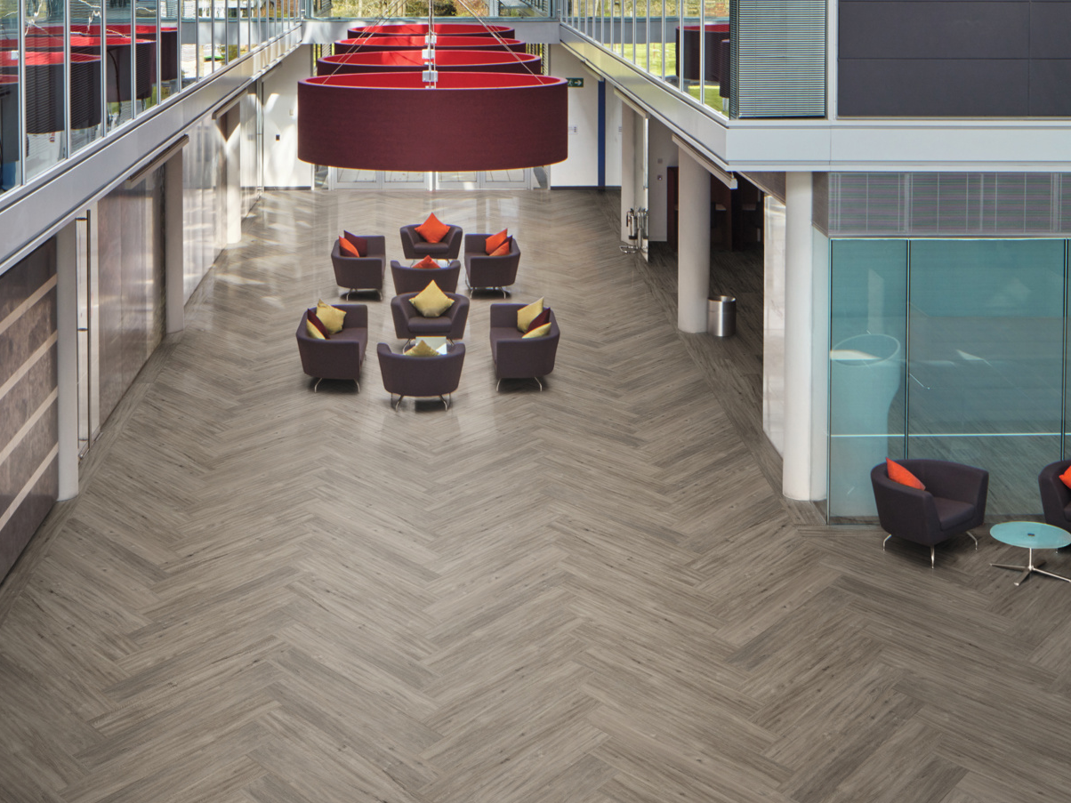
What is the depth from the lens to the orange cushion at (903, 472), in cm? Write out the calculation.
Edges: (885, 462), (925, 488)
Actual size across the line of sight ≈ 37.1 cm
Apparent size = √((925 − 885)² + (488 − 462)²) = 48 px
Focal length ≈ 1420 px
Depth = focal length × actual size / apparent size = 1420 × 37.1 / 48 = 1097.5 cm
